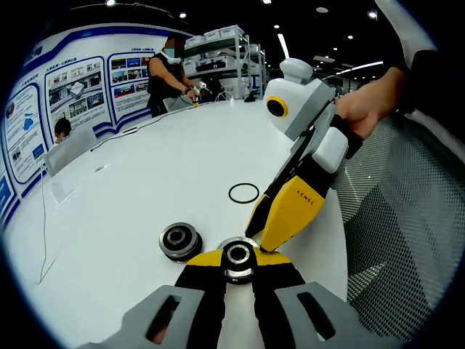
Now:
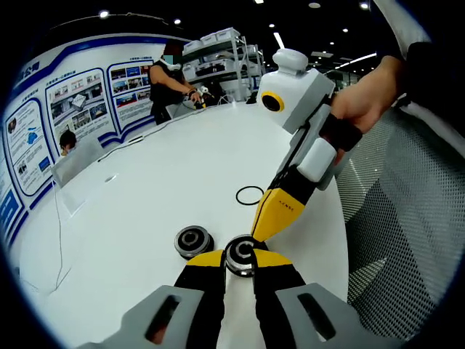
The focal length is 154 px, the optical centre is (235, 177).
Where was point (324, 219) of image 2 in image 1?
[322, 223]
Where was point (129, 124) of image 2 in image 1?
[125, 115]
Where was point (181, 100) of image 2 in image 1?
[179, 94]
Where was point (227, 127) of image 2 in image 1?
[224, 123]
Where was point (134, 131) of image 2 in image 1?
[129, 122]
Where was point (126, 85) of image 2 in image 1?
[126, 75]
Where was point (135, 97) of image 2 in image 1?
[133, 88]
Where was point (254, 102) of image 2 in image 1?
[252, 100]
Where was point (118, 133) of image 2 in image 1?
[114, 124]
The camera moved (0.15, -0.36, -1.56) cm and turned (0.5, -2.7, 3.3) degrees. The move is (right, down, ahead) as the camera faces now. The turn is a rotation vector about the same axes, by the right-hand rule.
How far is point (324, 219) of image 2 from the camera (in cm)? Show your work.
Same point in image 1: (322, 223)
Lens distortion: too large to triangulate
Estimated depth: about 16.8 cm
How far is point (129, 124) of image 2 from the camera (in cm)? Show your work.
Same point in image 1: (125, 115)
Lens distortion: too large to triangulate
Estimated depth: about 181.0 cm
